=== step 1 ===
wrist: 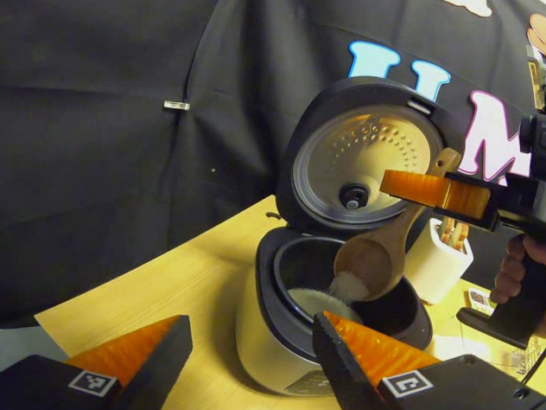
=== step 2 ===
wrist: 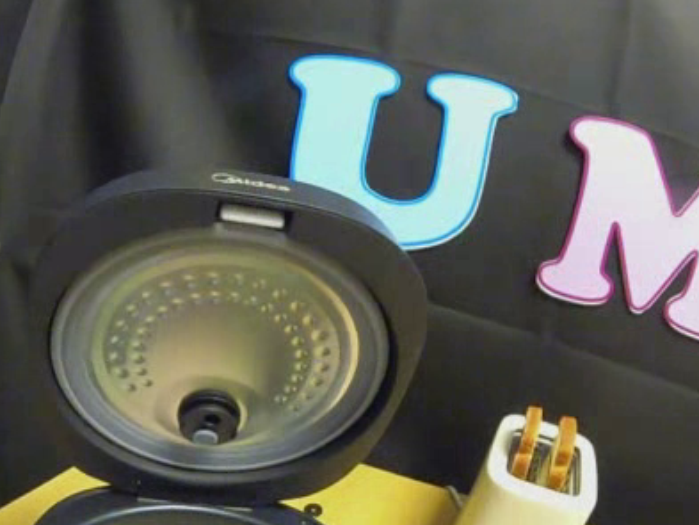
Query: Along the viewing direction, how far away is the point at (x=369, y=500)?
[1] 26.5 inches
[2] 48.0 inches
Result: [1] 26.5 inches
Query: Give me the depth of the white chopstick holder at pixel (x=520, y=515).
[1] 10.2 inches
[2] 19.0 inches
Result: [2] 19.0 inches
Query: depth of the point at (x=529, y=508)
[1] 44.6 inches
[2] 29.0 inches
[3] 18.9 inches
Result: [3] 18.9 inches
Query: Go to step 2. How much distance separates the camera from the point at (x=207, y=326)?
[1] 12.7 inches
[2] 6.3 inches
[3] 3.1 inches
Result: [1] 12.7 inches
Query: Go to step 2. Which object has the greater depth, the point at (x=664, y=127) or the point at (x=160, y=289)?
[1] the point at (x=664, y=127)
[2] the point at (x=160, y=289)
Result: [1] the point at (x=664, y=127)
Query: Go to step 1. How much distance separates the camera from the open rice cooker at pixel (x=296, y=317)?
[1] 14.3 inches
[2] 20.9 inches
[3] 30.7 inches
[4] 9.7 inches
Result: [4] 9.7 inches
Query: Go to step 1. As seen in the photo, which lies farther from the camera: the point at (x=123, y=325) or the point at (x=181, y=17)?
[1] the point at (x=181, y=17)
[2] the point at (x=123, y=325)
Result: [1] the point at (x=181, y=17)
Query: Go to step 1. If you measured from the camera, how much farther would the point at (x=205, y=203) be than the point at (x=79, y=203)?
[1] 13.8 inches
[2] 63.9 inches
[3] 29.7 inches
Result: [1] 13.8 inches
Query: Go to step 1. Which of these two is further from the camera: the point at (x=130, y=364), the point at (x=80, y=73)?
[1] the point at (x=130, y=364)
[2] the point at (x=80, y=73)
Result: [2] the point at (x=80, y=73)
